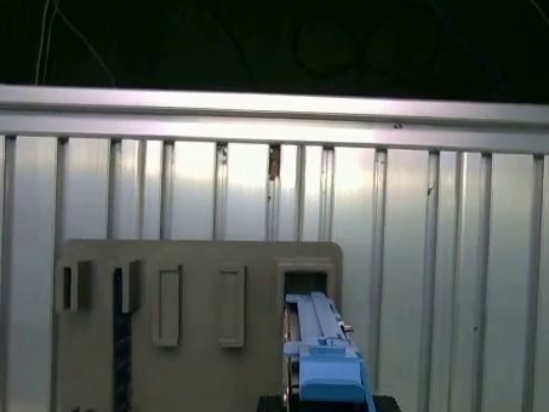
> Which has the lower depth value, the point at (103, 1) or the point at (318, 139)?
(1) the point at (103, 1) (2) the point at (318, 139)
(2) the point at (318, 139)
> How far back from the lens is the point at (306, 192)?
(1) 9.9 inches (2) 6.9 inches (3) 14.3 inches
(3) 14.3 inches
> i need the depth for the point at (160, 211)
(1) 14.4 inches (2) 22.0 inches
(1) 14.4 inches
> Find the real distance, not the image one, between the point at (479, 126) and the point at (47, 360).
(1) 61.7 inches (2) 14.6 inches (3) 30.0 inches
(2) 14.6 inches
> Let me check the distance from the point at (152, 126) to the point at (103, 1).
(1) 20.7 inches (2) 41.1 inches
(2) 41.1 inches
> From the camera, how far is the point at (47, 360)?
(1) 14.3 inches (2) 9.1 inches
(1) 14.3 inches
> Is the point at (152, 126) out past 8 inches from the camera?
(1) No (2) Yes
(2) Yes
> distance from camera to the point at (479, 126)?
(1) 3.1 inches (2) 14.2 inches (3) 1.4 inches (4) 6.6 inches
(2) 14.2 inches
